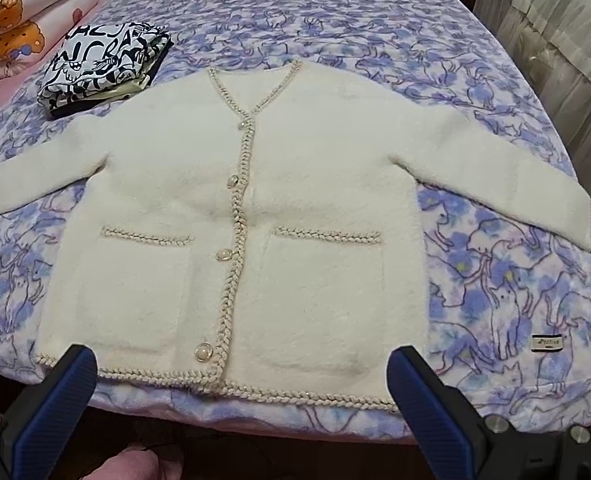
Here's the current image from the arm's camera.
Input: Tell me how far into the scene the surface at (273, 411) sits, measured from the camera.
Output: 0.377 m
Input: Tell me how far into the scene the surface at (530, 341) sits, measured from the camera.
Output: 0.399 m
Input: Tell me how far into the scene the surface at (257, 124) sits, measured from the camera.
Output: 0.601 m
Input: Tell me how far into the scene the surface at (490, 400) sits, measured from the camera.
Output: 0.373 m
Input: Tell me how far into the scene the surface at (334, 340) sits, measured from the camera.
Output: 0.414 m
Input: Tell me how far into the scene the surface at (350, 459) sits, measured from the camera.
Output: 0.838 m
